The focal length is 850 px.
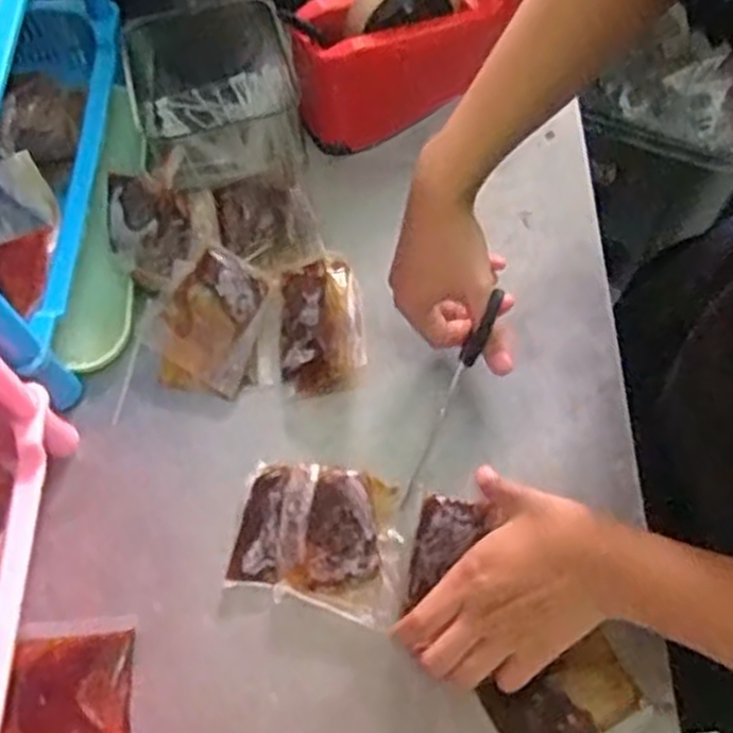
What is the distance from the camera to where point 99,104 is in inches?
24.51

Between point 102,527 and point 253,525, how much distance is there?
10.1 centimetres

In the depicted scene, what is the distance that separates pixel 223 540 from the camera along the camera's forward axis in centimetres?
56.4

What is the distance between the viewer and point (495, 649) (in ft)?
1.558

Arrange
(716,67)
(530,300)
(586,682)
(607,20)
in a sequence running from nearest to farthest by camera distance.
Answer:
(607,20) < (586,682) < (530,300) < (716,67)

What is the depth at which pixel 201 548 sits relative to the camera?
56.2cm

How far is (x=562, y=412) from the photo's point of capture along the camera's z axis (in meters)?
0.577

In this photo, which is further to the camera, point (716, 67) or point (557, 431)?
point (716, 67)

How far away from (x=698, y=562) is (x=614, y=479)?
143mm

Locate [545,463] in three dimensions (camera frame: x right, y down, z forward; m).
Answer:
(0.119, 0.064, 0.567)

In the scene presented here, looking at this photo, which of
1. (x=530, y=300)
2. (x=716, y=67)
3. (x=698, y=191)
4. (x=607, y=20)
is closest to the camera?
(x=607, y=20)

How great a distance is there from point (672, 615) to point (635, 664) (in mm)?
110

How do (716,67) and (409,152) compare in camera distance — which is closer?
(409,152)

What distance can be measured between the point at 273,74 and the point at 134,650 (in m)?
0.437

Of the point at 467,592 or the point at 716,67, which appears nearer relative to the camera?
the point at 467,592

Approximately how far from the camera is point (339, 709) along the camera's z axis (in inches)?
20.41

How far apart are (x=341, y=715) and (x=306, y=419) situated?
0.597ft

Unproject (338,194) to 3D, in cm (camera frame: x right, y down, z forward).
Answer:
(-2.2, -13.9, 67.4)

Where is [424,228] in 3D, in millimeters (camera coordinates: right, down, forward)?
(35, -82, 499)

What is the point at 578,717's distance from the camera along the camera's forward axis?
19.67 inches

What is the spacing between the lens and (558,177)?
0.616m

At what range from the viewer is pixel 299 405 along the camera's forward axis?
586mm

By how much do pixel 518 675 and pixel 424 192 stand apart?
0.903ft
